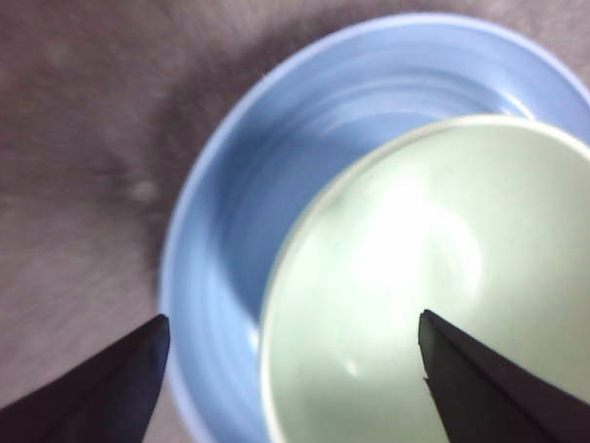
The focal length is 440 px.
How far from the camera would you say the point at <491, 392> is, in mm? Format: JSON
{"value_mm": 84}
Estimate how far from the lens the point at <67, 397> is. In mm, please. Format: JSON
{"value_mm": 82}
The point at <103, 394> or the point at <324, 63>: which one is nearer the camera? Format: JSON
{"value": "point at <103, 394>"}
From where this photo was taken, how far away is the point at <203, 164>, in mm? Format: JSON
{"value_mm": 146}
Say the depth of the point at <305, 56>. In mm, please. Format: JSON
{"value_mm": 145}
